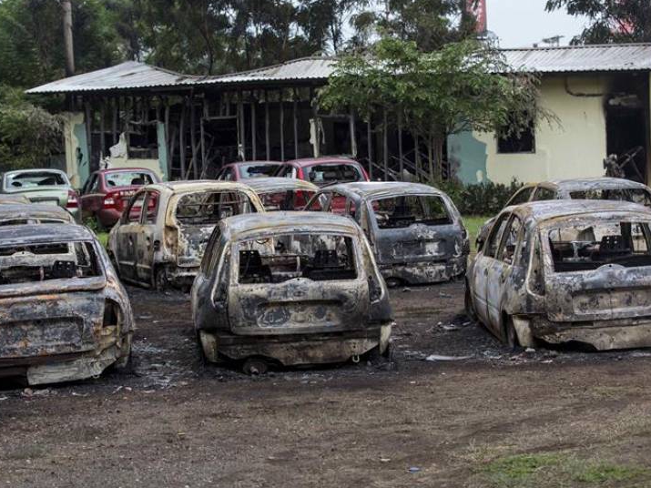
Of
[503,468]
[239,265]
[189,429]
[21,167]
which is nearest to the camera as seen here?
[503,468]

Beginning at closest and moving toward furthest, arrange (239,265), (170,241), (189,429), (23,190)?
(189,429)
(239,265)
(170,241)
(23,190)

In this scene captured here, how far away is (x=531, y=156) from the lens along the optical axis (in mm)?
31414

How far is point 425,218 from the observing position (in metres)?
16.8

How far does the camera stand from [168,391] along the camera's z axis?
31.4ft

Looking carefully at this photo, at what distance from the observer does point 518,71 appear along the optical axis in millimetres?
29120

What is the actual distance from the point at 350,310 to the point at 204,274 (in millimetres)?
1611

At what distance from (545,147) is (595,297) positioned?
21.4m

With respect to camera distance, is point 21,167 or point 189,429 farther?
point 21,167

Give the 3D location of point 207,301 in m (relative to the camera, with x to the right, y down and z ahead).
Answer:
(-1.00, 0.49, 10.17)

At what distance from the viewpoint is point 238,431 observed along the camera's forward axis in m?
8.03

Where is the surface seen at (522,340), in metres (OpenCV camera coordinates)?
(1.72, 0.85, 10.56)

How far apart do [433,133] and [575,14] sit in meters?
16.0

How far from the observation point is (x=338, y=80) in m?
27.3

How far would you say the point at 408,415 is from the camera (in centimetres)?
835

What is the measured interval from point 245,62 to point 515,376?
40.7 meters

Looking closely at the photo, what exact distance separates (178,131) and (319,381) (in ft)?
89.1

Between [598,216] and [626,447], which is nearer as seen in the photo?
[626,447]

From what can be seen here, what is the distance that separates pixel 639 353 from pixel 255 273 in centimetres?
362

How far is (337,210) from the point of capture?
18.0m

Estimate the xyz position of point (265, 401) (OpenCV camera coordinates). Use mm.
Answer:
(-448, 1178, 9004)

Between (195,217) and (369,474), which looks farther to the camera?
(195,217)

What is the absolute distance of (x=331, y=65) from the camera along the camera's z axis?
92.1 ft
